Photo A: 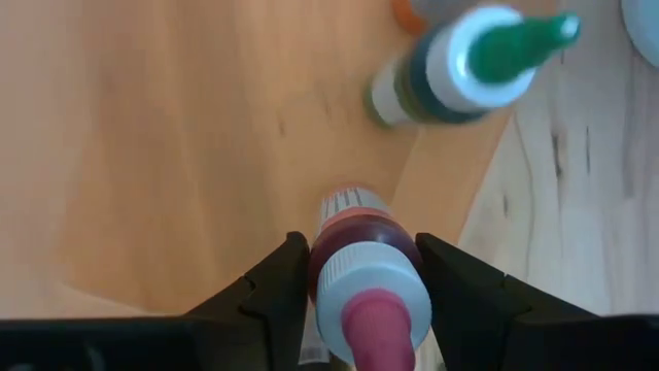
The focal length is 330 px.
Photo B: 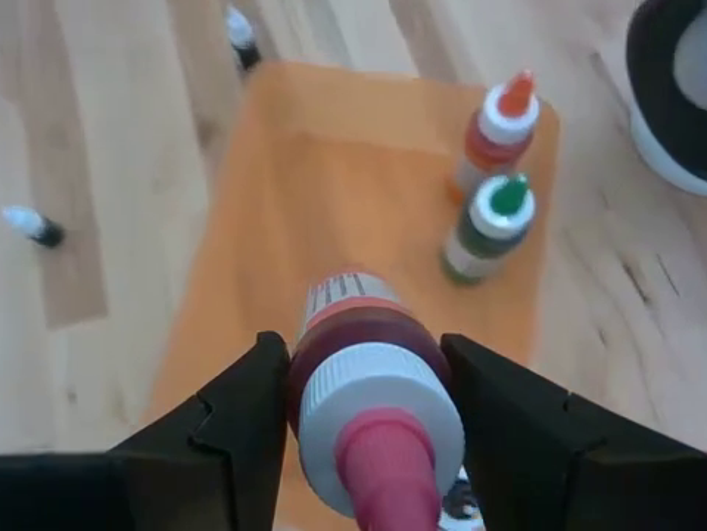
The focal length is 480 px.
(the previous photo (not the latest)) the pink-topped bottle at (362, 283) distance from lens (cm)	7.8
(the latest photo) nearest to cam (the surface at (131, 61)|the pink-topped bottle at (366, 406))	pink-topped bottle at (366, 406)
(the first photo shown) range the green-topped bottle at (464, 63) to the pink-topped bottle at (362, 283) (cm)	6.6
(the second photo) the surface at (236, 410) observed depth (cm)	6.9
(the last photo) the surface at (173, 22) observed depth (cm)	39.6
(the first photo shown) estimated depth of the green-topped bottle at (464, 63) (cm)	9.2
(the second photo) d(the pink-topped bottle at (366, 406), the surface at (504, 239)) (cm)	18.4
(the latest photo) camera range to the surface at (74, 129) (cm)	36.9
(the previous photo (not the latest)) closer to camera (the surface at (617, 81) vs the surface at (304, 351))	surface at (304, 351)
